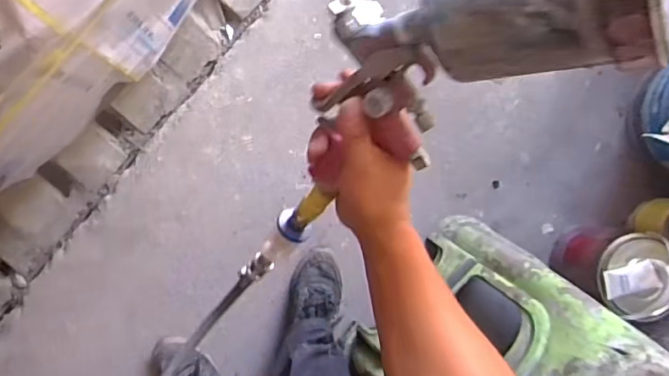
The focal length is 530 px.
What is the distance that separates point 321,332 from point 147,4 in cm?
63.9

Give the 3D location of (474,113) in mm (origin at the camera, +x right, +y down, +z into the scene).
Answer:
(278, -153, 1088)

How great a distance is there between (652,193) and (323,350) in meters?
0.763

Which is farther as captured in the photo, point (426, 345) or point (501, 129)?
point (501, 129)

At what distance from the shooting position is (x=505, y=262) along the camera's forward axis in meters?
0.873

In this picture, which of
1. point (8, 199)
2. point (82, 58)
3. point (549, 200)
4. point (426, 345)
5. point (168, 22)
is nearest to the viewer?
point (426, 345)

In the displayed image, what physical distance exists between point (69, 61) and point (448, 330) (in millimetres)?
543

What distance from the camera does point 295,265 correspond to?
1.041m

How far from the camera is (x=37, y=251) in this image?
1004mm

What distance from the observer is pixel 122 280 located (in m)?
0.992

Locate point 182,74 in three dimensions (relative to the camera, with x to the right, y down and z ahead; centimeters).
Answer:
(-29.9, -22.4, 99.6)

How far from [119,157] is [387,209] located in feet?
2.460

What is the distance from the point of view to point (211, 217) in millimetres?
1011

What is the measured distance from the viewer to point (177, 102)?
100.5 centimetres

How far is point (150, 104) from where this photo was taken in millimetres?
1005

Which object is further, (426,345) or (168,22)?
(168,22)

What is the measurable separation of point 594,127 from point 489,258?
451mm

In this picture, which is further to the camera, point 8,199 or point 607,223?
point 607,223

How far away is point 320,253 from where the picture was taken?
102.8cm

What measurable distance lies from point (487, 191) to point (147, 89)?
2.371ft

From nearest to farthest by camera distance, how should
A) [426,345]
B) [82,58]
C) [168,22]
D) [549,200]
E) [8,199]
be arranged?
[426,345], [82,58], [168,22], [8,199], [549,200]

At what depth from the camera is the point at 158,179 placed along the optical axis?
3.247 ft

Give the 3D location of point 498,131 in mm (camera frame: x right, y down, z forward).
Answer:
(329, -116, 1101)
